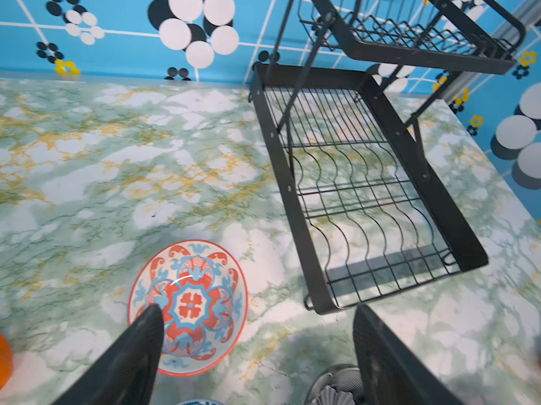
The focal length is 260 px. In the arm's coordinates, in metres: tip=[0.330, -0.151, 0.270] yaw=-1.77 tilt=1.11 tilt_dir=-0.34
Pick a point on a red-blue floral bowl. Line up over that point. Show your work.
Red-blue floral bowl: at (196, 294)
Where the gripper would land: (197, 352)
Gap right in the picture ≈ -0.006 m
Gap up in the picture ≈ 0.058 m
Picture right, in the arm's axes = (cos(yaw), sin(yaw)) = (cos(-1.77), sin(-1.77)) = (-0.198, -0.980)
Picture up, in the arm's axes = (-sin(yaw), cos(yaw)) = (0.980, -0.198)
Move = gap right * picture right + gap up * picture up = -0.006 * (-0.198, -0.980) + 0.058 * (0.980, -0.198) = (0.058, -0.006) m
Target = tip + move = (0.330, -0.151) + (0.058, -0.006) = (0.388, -0.157) m
Length of the move = sqrt(0.058^2 + (-0.006)^2) = 0.058 m
Lined up before the move (within 0.02 m)? 0.058 >= 0.02, so no
